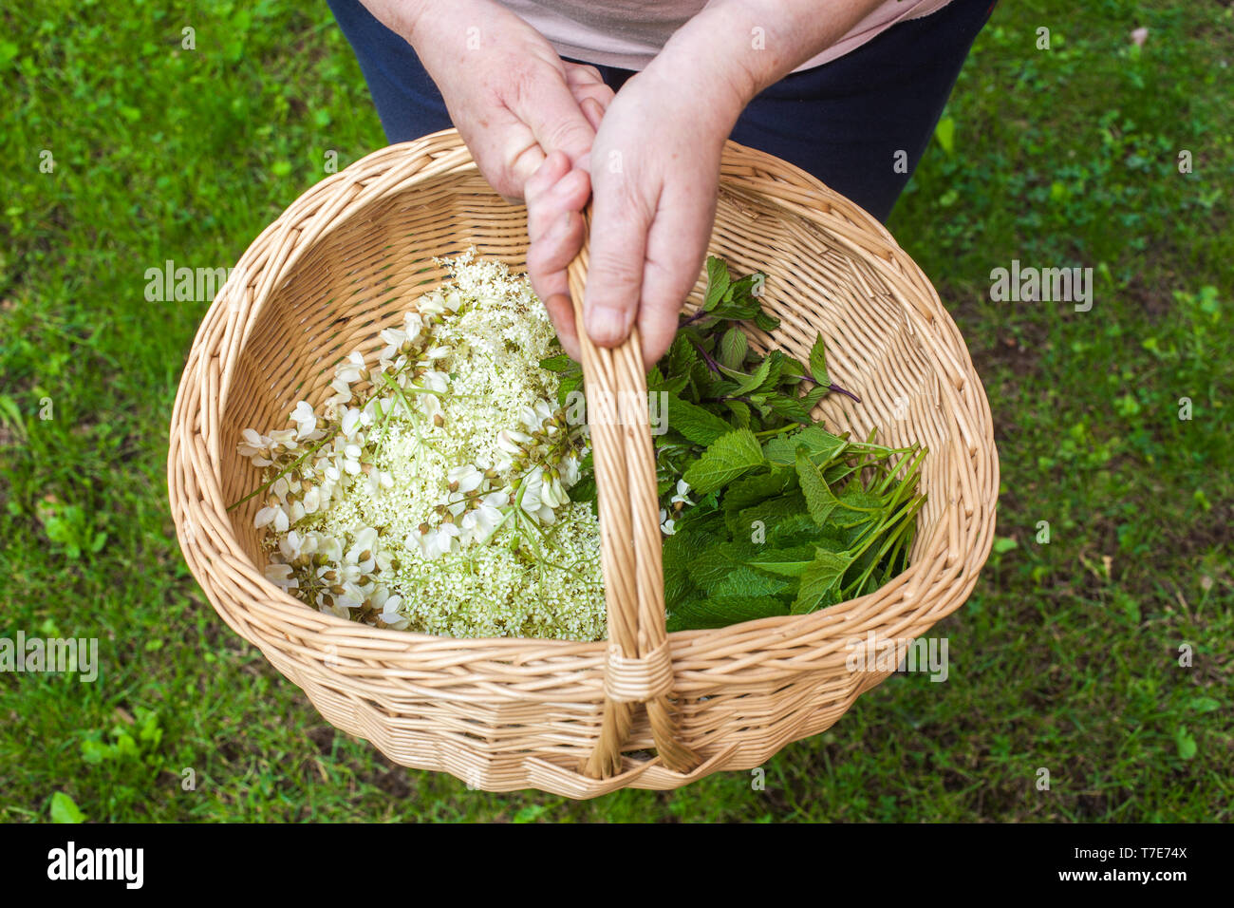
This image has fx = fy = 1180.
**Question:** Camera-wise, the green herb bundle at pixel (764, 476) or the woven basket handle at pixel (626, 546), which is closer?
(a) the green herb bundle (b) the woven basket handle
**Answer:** (b) the woven basket handle

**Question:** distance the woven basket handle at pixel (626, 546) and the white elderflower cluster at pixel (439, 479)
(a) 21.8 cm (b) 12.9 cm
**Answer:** (a) 21.8 cm

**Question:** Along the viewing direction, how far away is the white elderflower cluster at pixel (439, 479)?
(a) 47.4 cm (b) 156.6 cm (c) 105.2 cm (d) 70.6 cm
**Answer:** (d) 70.6 cm

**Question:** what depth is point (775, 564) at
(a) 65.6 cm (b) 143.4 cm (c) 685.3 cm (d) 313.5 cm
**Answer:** (a) 65.6 cm

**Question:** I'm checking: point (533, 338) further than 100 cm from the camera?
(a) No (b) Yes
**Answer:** (a) No

